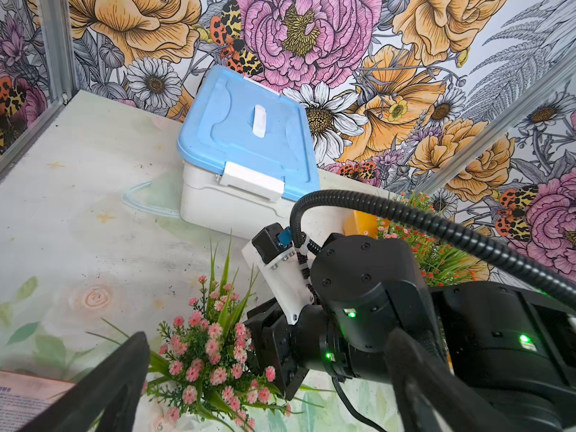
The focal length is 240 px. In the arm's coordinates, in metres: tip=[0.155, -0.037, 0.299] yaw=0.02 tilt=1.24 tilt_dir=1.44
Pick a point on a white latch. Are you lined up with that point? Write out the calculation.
White latch: at (239, 176)
Spot straight below the gripper: (188, 405)
Error right in the picture ≈ 0.005 m
Error up in the picture ≈ 0.240 m
Picture right, in the arm's axes = (cos(yaw), sin(yaw)) = (cos(0.02), sin(0.02)) = (1.000, 0.020)
Picture up, in the arm's axes = (-sin(yaw), cos(yaw)) = (-0.020, 1.000)
Move = error right × picture right + error up × picture up = 0.005 × (1.000, 0.020) + 0.240 × (-0.020, 1.000) = (0.000, 0.240) m
New position = tip + move = (0.155, -0.037) + (0.000, 0.240) = (0.155, 0.203) m
Distance to move = √(0.000² + 0.240²) = 0.240 m
Lined up (within 0.02 m)? 0.240 ≥ 0.02, so no
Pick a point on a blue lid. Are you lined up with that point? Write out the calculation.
Blue lid: at (217, 138)
Spot straight below the gripper: (188, 405)
Error right in the picture ≈ -0.036 m (measured parallel to the ground, though from here the point appears right of the landing spot)
Error up in the picture ≈ 0.299 m
Picture right, in the arm's axes = (cos(yaw), sin(yaw)) = (cos(0.02), sin(0.02)) = (1.000, 0.020)
Picture up, in the arm's axes = (-sin(yaw), cos(yaw)) = (-0.020, 1.000)
Move = error right × picture right + error up × picture up = -0.036 × (1.000, 0.020) + 0.299 × (-0.020, 1.000) = (-0.042, 0.298) m
New position = tip + move = (0.155, -0.037) + (-0.042, 0.298) = (0.113, 0.261) m
Distance to move = √((-0.042)² + 0.298²) = 0.301 m
Lined up (within 0.02 m)? 0.301 ≥ 0.02, so no
